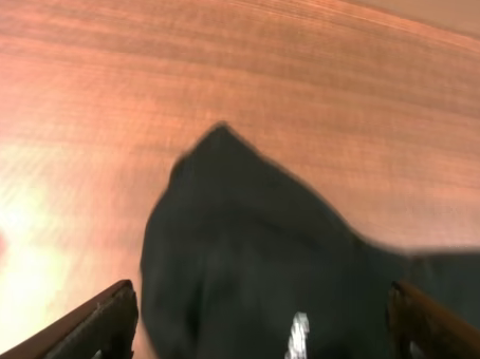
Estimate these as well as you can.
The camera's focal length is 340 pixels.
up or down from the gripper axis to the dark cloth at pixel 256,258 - down
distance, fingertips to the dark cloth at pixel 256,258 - 5.3 inches
